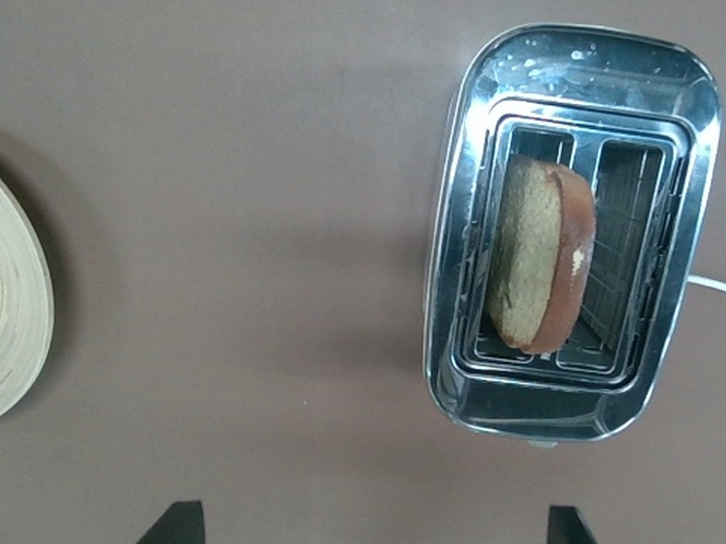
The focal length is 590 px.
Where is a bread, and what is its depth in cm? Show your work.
Location: (546, 220)
Edge pixels: (525, 351), (557, 164)
Span in the image = √((557 - 525)² + (351 - 164)²) = 190 px
Physical span ≈ 10.3 cm
Depth = focal length · physical span / span in the image = 590 · 10.3 / 190 = 32.0 cm
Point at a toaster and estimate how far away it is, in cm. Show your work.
Location: (619, 107)
Edge pixels: (526, 438), (602, 27)
Span in the image = √((602 - 526)² + (438 - 27)²) = 418 px
Physical span ≈ 24.8 cm
Depth = focal length · physical span / span in the image = 590 · 24.8 / 418 = 35.0 cm
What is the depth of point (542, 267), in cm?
30.9
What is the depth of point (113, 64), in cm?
48.9
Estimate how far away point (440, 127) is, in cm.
50.2
